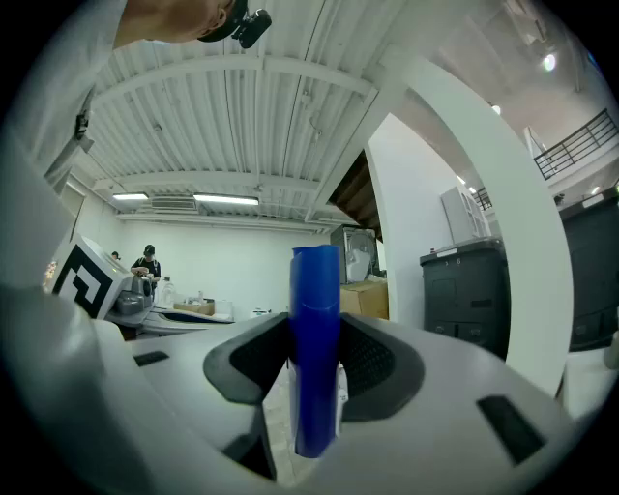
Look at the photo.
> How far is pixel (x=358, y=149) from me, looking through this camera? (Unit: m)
Approximately 1.51 m.
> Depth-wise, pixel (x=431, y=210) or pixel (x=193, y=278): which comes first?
Pixel (x=431, y=210).
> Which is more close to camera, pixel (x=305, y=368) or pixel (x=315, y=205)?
Pixel (x=305, y=368).
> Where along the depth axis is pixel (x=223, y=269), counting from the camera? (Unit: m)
Approximately 3.03 m.
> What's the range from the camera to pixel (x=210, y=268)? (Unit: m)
Approximately 2.95 m.
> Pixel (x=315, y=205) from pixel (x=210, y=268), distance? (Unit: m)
Approximately 2.78 m.
